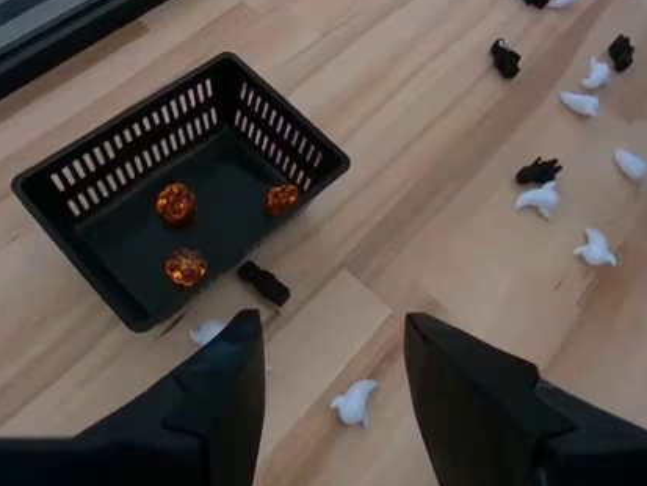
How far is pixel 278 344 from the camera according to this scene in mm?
303

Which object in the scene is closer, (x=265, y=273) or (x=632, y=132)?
(x=265, y=273)

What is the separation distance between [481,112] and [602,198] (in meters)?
0.112

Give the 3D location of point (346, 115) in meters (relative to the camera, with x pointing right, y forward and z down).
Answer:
(0.017, 0.388, -0.097)

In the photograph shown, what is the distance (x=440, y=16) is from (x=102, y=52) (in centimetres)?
28.5

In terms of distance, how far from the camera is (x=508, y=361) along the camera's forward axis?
82mm

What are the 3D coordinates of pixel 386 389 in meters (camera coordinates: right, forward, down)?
(0.037, 0.303, 0.087)

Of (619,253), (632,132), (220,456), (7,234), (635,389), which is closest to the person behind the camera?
(220,456)

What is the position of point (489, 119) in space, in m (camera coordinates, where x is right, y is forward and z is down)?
(0.131, 0.408, -0.097)

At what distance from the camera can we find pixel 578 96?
42.7 centimetres

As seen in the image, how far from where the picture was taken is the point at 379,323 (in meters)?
0.320

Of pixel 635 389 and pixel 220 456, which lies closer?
pixel 220 456

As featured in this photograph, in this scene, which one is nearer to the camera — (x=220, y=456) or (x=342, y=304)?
(x=220, y=456)

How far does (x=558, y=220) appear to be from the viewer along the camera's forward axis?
0.376 m

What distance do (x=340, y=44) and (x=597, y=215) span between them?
239mm

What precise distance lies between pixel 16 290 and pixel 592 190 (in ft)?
1.331

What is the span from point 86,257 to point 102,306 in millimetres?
32

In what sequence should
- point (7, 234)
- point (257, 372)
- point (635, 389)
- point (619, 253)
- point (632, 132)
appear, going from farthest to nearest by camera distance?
point (632, 132)
point (619, 253)
point (635, 389)
point (7, 234)
point (257, 372)

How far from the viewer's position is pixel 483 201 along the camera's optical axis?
37.3 cm

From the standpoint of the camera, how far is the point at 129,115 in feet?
0.958

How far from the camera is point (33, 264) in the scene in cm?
29.9

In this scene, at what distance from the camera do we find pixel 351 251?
0.339 meters
